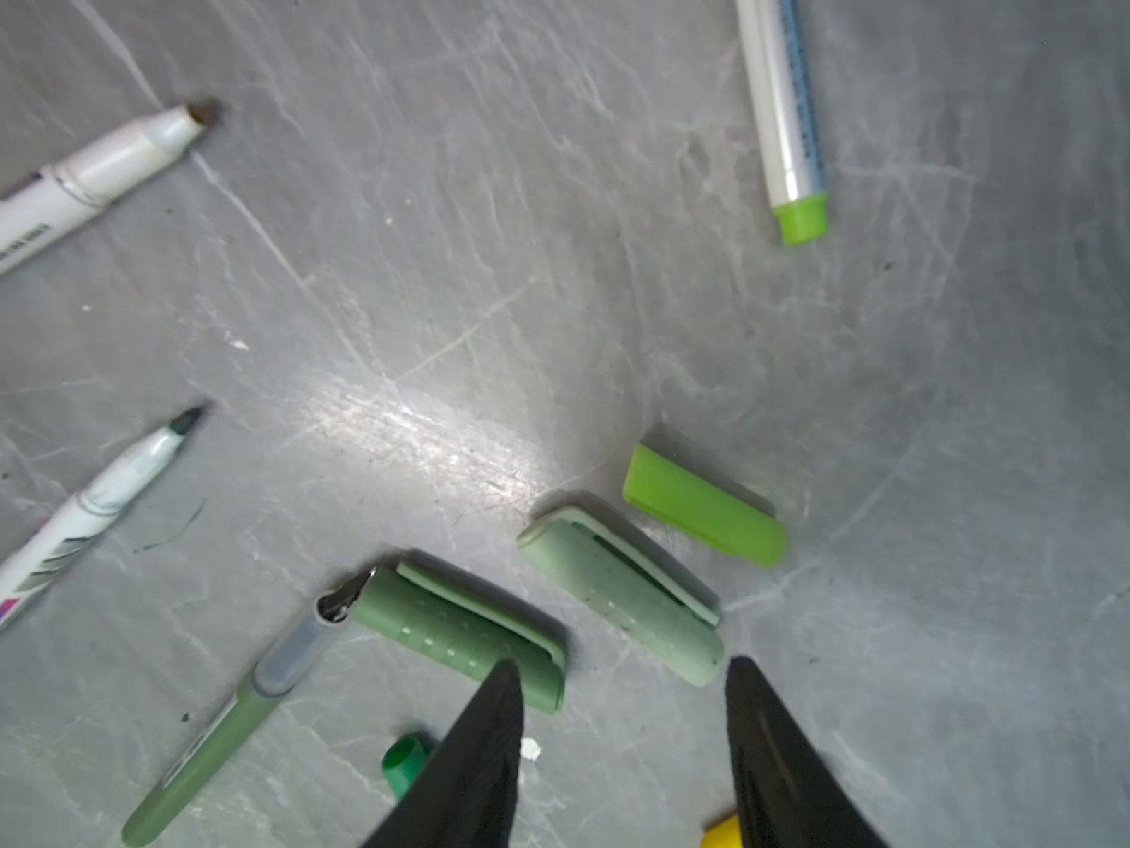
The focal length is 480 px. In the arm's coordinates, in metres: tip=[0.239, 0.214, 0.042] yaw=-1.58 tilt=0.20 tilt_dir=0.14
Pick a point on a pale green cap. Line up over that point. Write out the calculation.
Pale green cap: at (623, 595)
Where the gripper would land: (630, 606)
Offset right in the picture ≈ -0.002 m
Offset up in the picture ≈ 0.001 m
Picture right, in the arm's axes = (cos(yaw), sin(yaw)) = (cos(-1.58), sin(-1.58)) = (-0.009, -1.000)
Picture up, in the arm's axes = (-sin(yaw), cos(yaw)) = (1.000, -0.009)
Move = offset right × picture right + offset up × picture up = -0.002 × (-0.009, -1.000) + 0.001 × (1.000, -0.009) = (0.001, 0.002) m
Target = tip + move = (0.239, 0.214) + (0.001, 0.002) = (0.240, 0.216) m
Length of the move = √(0.001² + 0.002²) = 0.002 m
Lined up before moving (within 0.02 m)? 0.002 < 0.02, so yes
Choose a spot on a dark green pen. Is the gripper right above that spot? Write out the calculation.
Dark green pen: at (204, 749)
Where the gripper would land: (630, 606)
Offset right in the picture ≈ -0.119 m
Offset up in the picture ≈ -0.047 m
Picture right, in the arm's axes = (cos(yaw), sin(yaw)) = (cos(-1.58), sin(-1.58)) = (-0.009, -1.000)
Picture up, in the arm's axes = (-sin(yaw), cos(yaw)) = (1.000, -0.009)
Move = offset right × picture right + offset up × picture up = -0.119 × (-0.009, -1.000) + (-0.047) × (1.000, -0.009) = (-0.046, 0.119) m
Target = tip + move = (0.239, 0.214) + (-0.046, 0.119) = (0.193, 0.333) m
Length of the move = √((-0.046)² + 0.119²) = 0.128 m
Lined up (within 0.02 m)? 0.128 ≥ 0.02, so no
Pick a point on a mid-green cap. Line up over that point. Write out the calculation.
Mid-green cap: at (461, 631)
Where the gripper would land: (630, 606)
Offset right in the picture ≈ -0.043 m
Offset up in the picture ≈ -0.009 m
Picture right, in the arm's axes = (cos(yaw), sin(yaw)) = (cos(-1.58), sin(-1.58)) = (-0.009, -1.000)
Picture up, in the arm's axes = (-sin(yaw), cos(yaw)) = (1.000, -0.009)
Move = offset right × picture right + offset up × picture up = -0.043 × (-0.009, -1.000) + (-0.009) × (1.000, -0.009) = (-0.009, 0.043) m
Target = tip + move = (0.239, 0.214) + (-0.009, 0.043) = (0.230, 0.257) m
Length of the move = √((-0.009)² + 0.043²) = 0.044 m
Lined up before moving (within 0.02 m)? 0.044 ≥ 0.02, so no
